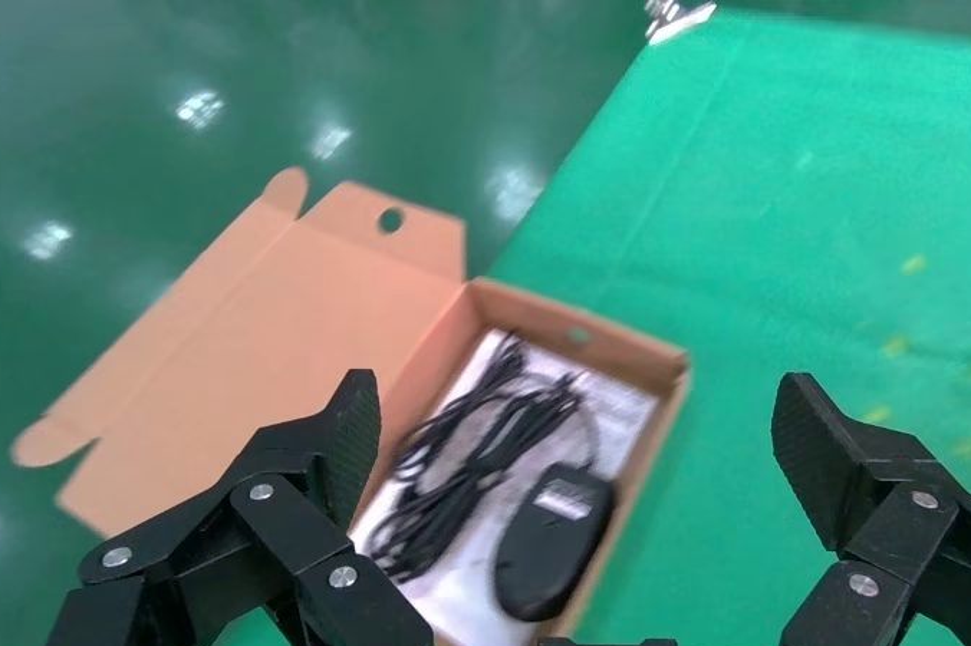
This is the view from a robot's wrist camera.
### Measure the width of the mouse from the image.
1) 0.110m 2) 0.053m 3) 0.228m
2

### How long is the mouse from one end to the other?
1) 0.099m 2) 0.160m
1

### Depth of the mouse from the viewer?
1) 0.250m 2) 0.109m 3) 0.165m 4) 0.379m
4

